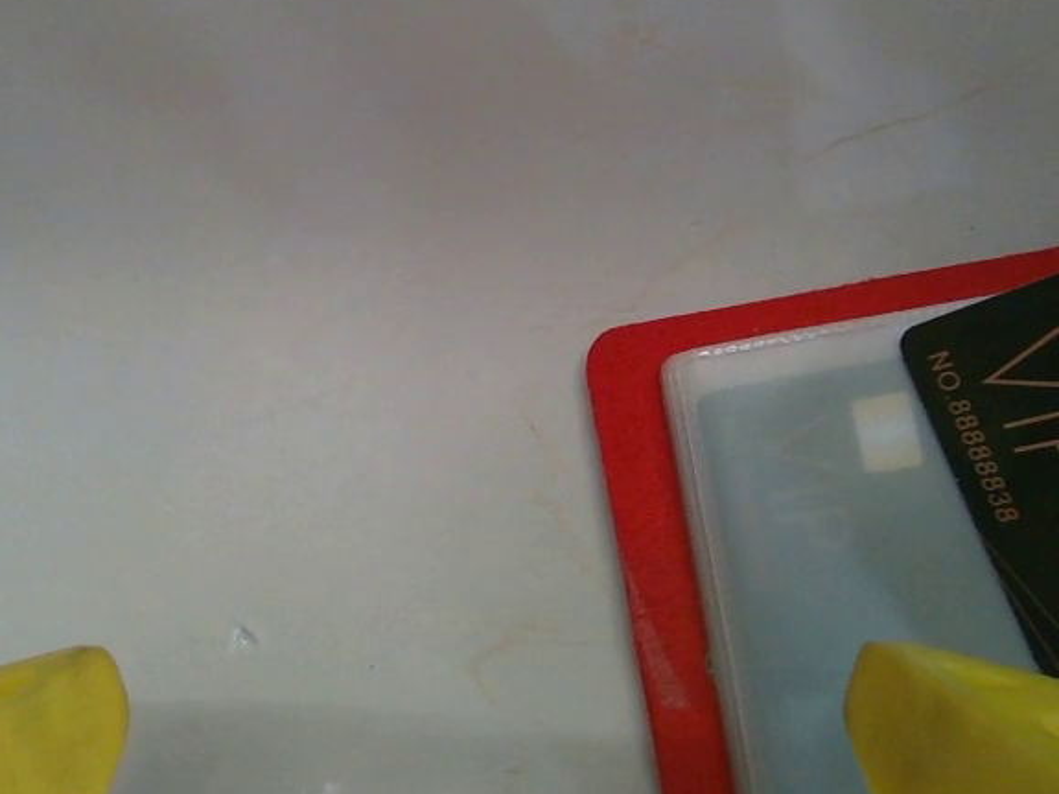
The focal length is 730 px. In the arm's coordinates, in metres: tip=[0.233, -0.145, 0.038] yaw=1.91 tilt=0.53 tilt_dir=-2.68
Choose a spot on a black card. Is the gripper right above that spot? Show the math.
Black card: at (1008, 417)
Where the gripper would land: (493, 639)
Offset right in the picture ≈ 0.074 m
Offset up in the picture ≈ 0.033 m
Picture right, in the arm's axes = (cos(yaw), sin(yaw)) = (cos(1.91), sin(1.91)) = (-0.333, 0.943)
Picture up, in the arm's axes = (-sin(yaw), cos(yaw)) = (-0.943, -0.333)
Move = offset right * picture right + offset up * picture up = 0.074 * (-0.333, 0.943) + 0.033 * (-0.943, -0.333) = (-0.056, 0.059) m
Goal = tip + move = (0.233, -0.145) + (-0.056, 0.059) = (0.177, -0.086) m
Length of the move = sqrt((-0.056)^2 + 0.059^2) = 0.081 m
Lined up (within 0.02 m)? 0.081 >= 0.02, so no
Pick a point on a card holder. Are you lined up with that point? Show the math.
Card holder: at (634, 527)
Where the gripper would land: (493, 639)
Offset right in the picture ≈ 0.022 m
Offset up in the picture ≈ 0.018 m
Picture right, in the arm's axes = (cos(yaw), sin(yaw)) = (cos(1.91), sin(1.91)) = (-0.333, 0.943)
Picture up, in the arm's axes = (-sin(yaw), cos(yaw)) = (-0.943, -0.333)
Move = offset right * picture right + offset up * picture up = 0.022 * (-0.333, 0.943) + 0.018 * (-0.943, -0.333) = (-0.024, 0.015) m
Goal = tip + move = (0.233, -0.145) + (-0.024, 0.015) = (0.209, -0.130) m
Length of the move = sqrt((-0.024)^2 + 0.015^2) = 0.028 m
Lined up (within 0.02 m)? 0.028 >= 0.02, so no
